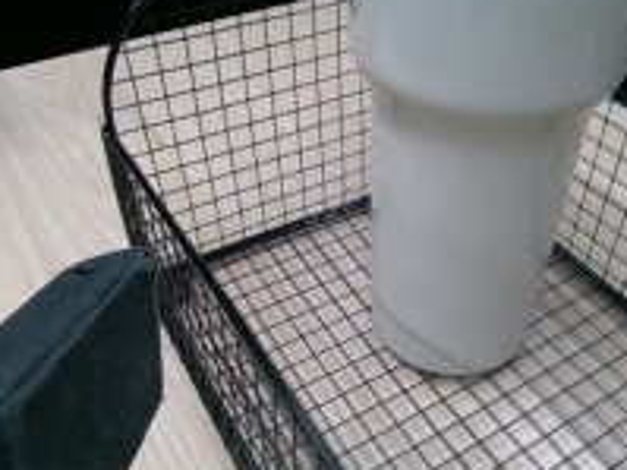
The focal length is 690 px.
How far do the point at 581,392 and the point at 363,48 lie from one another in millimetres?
190

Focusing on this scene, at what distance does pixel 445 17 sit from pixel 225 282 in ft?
0.708

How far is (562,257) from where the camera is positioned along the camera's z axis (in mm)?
376

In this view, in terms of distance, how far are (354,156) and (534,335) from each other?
18.4cm

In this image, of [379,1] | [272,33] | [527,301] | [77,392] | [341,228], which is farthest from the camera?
[272,33]

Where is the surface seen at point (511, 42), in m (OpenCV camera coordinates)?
(0.057, -0.055, 0.192)

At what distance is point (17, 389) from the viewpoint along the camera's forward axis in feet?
0.216

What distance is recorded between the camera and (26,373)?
0.222ft

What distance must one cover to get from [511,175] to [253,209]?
21.8 cm

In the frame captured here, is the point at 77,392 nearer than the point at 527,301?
Yes

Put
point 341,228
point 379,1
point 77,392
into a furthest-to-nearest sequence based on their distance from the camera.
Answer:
point 341,228
point 379,1
point 77,392

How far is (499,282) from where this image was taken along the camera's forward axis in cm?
26.9

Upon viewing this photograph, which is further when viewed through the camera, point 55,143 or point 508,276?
point 55,143

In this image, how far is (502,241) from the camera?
25.3 centimetres

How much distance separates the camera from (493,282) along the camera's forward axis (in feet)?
0.881

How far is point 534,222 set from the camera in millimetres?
252

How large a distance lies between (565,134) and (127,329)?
18.0cm

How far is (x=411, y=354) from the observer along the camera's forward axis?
31.1 centimetres

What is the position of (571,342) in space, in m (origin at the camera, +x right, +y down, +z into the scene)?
(0.128, 0.053, 0.331)

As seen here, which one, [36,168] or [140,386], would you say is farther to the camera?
[36,168]

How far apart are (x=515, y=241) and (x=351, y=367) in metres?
0.109

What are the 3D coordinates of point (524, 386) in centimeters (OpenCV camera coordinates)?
(9.8, 7.0, 31.1)

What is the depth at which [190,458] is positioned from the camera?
0.292 metres
